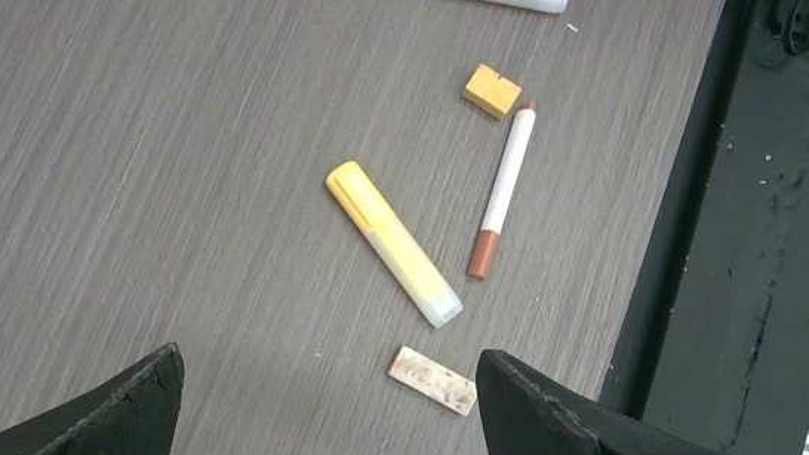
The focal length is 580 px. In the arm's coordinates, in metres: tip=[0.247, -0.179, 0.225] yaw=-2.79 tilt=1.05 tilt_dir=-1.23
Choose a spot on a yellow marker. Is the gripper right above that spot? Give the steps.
Yellow marker: pixel (374, 217)
Where the gripper would land: (331, 373)
Error right in the picture ≈ 0.026 m
Error up in the picture ≈ 0.095 m
Picture right, in the arm's axes = (cos(yaw), sin(yaw)) = (cos(-2.79), sin(-2.79)) = (-0.939, -0.344)
Picture up, in the arm's axes = (-sin(yaw), cos(yaw)) = (0.344, -0.939)
Move = error right × picture right + error up × picture up = 0.026 × (-0.939, -0.344) + 0.095 × (0.344, -0.939) = (0.008, -0.098) m
Goal = tip + move = (0.247, -0.179) + (0.008, -0.098) = (0.255, -0.277) m
Distance to move = √(0.008² + (-0.098)²) = 0.098 m
Lined up (within 0.02 m)? 0.098 ≥ 0.02, so no
